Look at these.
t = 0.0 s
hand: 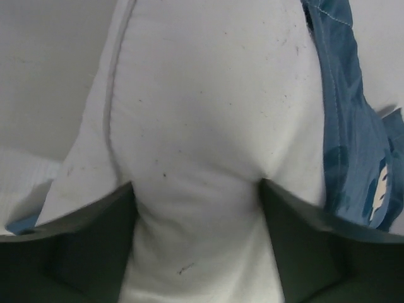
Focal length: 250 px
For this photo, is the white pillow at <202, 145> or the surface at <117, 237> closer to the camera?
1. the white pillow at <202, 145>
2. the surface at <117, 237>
2
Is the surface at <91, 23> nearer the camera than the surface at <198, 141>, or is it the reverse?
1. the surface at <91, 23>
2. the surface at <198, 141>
2
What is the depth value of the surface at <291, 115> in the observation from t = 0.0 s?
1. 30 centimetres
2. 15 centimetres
2
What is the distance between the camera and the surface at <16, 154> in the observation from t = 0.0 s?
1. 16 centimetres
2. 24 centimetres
2
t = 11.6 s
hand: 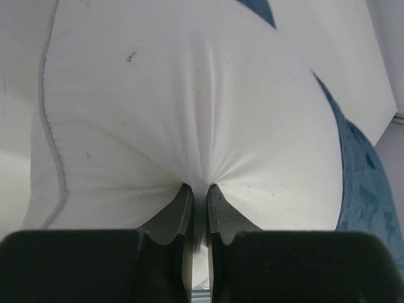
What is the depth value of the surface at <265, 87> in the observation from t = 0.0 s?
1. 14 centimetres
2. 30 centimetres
1
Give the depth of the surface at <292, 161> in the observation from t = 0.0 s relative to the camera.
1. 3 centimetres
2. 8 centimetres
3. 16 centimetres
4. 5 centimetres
3
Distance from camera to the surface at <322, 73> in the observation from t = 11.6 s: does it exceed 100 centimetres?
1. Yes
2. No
2
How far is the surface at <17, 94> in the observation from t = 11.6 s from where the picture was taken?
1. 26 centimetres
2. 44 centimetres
1
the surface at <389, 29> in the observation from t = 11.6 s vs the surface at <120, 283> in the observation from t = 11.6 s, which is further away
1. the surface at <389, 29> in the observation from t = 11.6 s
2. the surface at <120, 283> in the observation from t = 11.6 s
1
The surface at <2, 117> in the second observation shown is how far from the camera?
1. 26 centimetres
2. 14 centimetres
1
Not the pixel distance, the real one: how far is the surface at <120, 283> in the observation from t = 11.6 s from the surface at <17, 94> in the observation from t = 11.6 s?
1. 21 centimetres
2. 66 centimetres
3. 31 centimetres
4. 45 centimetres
3
